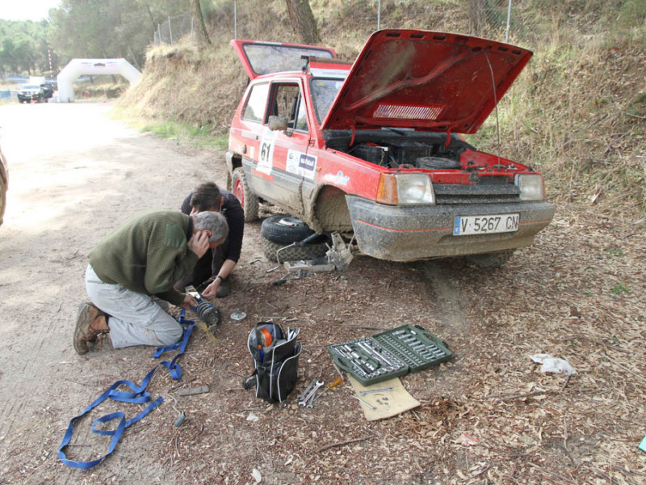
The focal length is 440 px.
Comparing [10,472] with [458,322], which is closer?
[10,472]

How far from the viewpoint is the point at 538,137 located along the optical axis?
22.8 ft

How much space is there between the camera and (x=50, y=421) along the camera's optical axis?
242cm

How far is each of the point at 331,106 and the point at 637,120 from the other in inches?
193

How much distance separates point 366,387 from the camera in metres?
2.64

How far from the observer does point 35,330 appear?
10.9 ft

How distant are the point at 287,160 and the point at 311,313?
1626 mm

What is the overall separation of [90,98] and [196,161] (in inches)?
1380

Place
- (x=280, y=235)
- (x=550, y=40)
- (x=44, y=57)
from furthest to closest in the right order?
(x=44, y=57), (x=550, y=40), (x=280, y=235)

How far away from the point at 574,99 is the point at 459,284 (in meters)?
4.70

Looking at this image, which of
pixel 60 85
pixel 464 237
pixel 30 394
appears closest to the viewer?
pixel 30 394

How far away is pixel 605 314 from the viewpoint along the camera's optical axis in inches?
135

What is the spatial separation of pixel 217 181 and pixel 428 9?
819 centimetres

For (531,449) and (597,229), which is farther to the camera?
(597,229)

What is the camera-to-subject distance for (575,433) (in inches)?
89.2

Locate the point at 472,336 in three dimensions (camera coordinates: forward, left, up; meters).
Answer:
(3.17, -1.08, -0.68)

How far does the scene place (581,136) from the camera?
21.1 ft

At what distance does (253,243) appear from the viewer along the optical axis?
16.8 feet

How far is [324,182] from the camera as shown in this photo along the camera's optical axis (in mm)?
3754

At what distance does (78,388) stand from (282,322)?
140 centimetres

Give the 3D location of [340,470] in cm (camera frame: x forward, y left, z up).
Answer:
(208, -8, -107)

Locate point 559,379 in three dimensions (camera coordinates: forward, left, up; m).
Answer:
(2.69, -1.44, -0.83)
